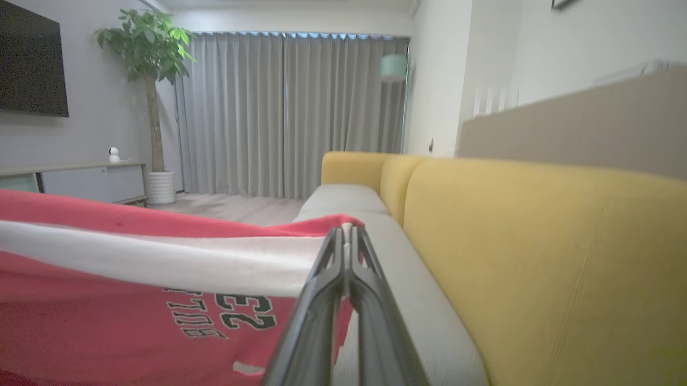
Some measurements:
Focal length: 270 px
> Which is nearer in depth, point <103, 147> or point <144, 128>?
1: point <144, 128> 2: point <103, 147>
2
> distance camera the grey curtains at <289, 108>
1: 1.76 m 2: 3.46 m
2
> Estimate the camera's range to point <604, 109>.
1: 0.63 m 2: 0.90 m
1
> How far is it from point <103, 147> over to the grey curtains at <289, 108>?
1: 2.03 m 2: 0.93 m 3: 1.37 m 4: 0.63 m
1
